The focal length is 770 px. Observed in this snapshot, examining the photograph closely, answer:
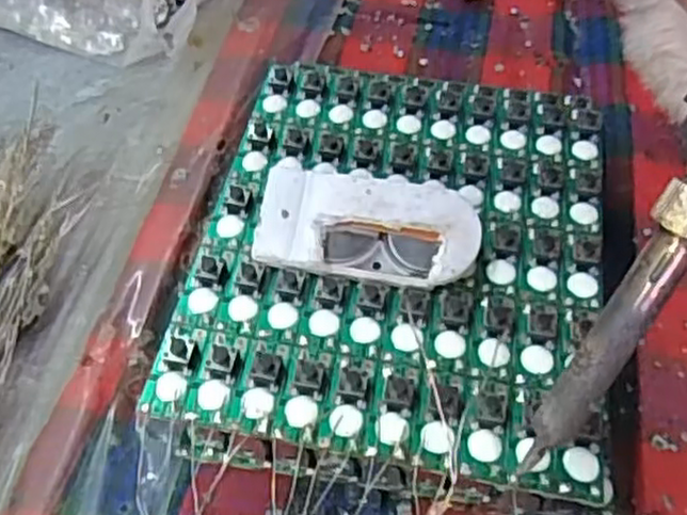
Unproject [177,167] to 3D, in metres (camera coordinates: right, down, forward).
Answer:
(-0.051, -0.028, 0.237)

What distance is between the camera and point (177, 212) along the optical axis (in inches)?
8.91

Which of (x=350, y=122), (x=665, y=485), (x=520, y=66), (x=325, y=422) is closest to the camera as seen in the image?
(x=325, y=422)

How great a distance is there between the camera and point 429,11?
28.5 cm

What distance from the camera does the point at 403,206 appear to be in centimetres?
17.7

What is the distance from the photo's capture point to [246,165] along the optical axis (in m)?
0.201

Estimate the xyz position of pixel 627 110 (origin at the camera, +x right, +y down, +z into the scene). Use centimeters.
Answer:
(9.4, -4.9, 25.1)

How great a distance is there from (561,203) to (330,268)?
63 millimetres

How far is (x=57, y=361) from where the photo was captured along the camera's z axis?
0.668 feet

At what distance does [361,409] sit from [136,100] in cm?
15.4

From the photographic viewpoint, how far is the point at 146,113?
260 millimetres

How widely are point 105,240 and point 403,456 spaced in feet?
0.390

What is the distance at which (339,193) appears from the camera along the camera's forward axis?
0.180m

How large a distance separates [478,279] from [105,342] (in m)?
0.096

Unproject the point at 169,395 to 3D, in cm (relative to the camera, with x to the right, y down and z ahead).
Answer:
(-3.7, 2.9, 16.2)

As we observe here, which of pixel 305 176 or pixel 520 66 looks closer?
pixel 305 176

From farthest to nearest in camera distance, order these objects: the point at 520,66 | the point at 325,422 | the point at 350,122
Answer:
the point at 520,66 > the point at 350,122 > the point at 325,422

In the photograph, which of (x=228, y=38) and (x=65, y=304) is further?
(x=228, y=38)

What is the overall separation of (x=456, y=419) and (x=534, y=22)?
17.8 centimetres

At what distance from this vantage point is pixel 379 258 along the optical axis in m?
0.179

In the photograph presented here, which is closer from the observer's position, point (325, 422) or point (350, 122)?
point (325, 422)

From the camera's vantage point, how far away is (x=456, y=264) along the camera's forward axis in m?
0.173

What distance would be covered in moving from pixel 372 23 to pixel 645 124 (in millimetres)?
104
